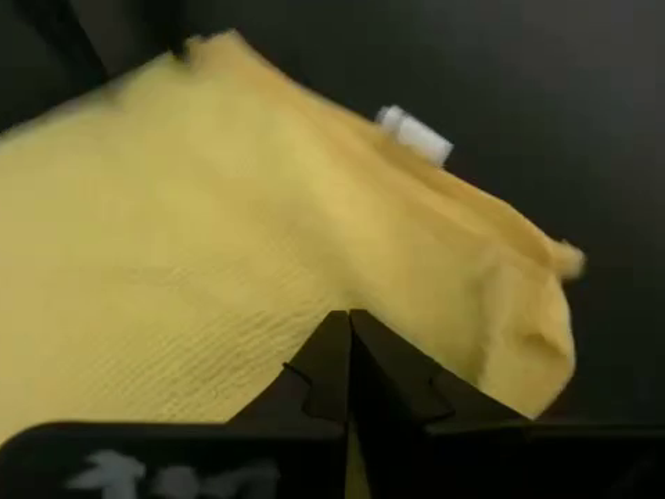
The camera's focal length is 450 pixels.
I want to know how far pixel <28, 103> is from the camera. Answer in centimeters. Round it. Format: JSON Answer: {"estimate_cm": 15}
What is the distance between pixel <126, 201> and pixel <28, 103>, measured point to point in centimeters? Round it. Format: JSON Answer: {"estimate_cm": 6}
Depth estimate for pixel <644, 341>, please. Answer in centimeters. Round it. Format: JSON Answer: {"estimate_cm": 11}
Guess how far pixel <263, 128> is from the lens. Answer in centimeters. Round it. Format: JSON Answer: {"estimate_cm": 14}
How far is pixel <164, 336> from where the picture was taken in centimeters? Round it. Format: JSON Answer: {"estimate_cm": 11}
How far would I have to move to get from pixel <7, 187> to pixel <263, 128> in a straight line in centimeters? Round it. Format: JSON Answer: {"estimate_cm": 8}
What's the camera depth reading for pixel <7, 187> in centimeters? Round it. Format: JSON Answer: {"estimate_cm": 13}
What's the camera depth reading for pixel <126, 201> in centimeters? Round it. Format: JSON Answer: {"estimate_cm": 13}
